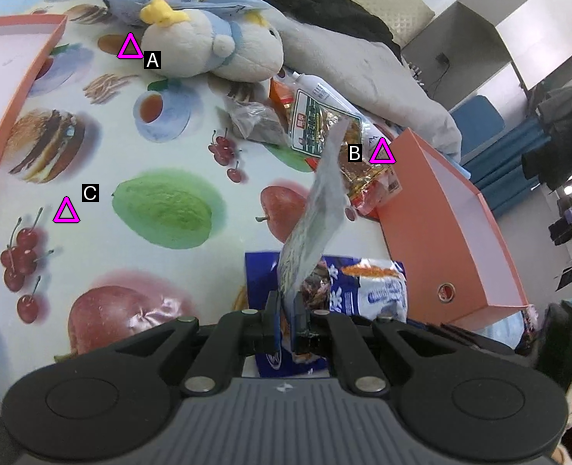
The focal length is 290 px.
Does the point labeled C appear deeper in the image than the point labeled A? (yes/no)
no

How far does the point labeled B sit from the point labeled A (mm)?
443 millimetres

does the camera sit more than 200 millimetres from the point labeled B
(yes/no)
yes

